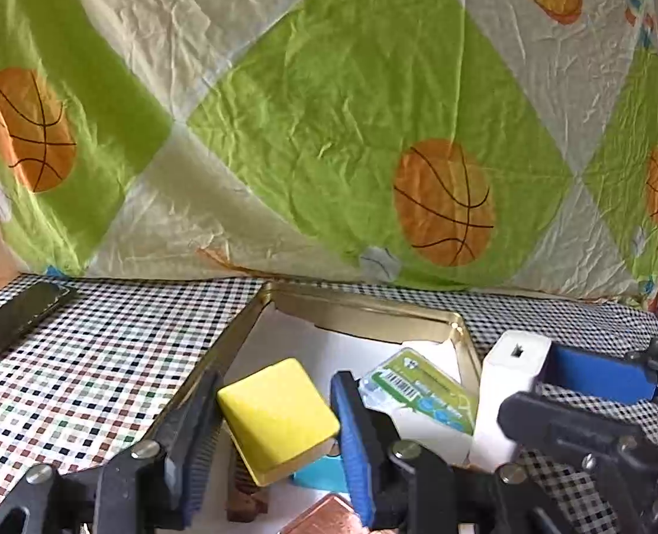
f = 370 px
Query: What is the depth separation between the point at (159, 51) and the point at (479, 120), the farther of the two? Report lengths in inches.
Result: 3.6
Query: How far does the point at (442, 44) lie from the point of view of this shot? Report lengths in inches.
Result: 14.0
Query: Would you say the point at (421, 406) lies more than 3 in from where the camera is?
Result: Yes.
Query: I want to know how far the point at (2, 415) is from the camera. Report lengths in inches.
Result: 6.7
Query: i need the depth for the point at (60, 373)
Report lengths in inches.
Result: 9.1
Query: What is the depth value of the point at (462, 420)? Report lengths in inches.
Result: 6.8
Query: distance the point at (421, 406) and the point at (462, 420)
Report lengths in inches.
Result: 1.0
